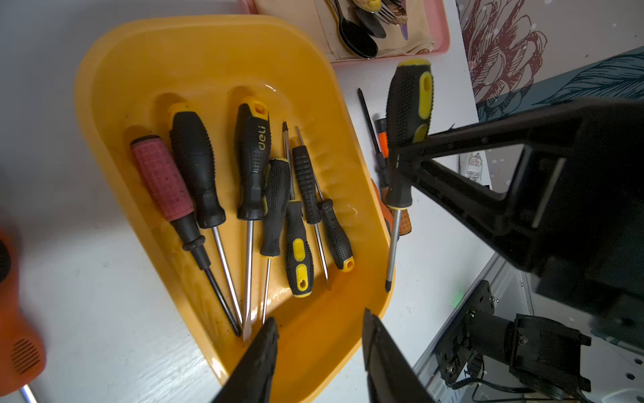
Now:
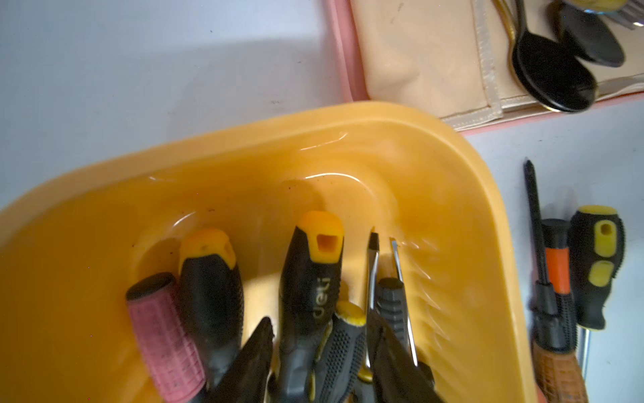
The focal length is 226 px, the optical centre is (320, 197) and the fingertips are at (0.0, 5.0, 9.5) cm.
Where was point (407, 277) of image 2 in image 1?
[308, 148]
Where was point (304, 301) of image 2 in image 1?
[252, 137]
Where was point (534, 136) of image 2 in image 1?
[359, 76]
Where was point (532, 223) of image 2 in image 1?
[367, 122]
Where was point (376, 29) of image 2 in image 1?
[265, 3]
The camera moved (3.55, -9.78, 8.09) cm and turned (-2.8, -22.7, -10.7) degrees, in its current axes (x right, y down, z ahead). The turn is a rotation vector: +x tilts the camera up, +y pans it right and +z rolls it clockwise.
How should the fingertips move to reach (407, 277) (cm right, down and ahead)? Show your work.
In image 1: (308, 148)
Lens distortion: small
Corrected for the turn = (308, 148) rotated by (2.8, 22.7, 10.7) degrees = (412, 140)
Shift in y = 140 - 277 = -137 px
Pixels from centre = 140 - 197 = -57 px
Depth = (focal length * move down - pixels from centre * move ahead) / shift = (226 * (-9.78) - (-57) * 8.09) / (-137) = (-2210.28 - (-461.13)) / (-137) = -1749.15 / (-137) = 12.8 cm
Right of the camera: about 4.9 cm
Down from the camera: about 4.3 cm
Offset = (right, down, depth) - fingertips = (4.9, 4.3, 12.8) - (0.0, 5.0, 9.5) = (4.9, -0.7, 3.3) cm
Between the fingers? no
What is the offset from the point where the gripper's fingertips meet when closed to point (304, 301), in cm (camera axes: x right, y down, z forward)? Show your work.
In image 1: (252, 137)
Lens distortion: small
Corrected for the turn = (252, 137) rotated by (2.8, 22.7, 10.7) degrees = (356, 124)
Shift in y = 124 - 301 = -177 px
Pixels from centre = 124 - 197 = -73 px
Depth = (focal length * move down - pixels from centre * move ahead) / shift = (226 * (-9.78) - (-73) * 8.09) / (-177) = (-2210.28 - (-590.57)) / (-177) = -1619.71 / (-177) = 9.2 cm
Right of the camera: about -0.6 cm
Down from the camera: about 3.9 cm
Offset = (right, down, depth) - fingertips = (-0.6, 3.9, 9.2) - (0.0, 5.0, 9.5) = (-0.6, -1.1, -0.3) cm
Between the fingers? maybe
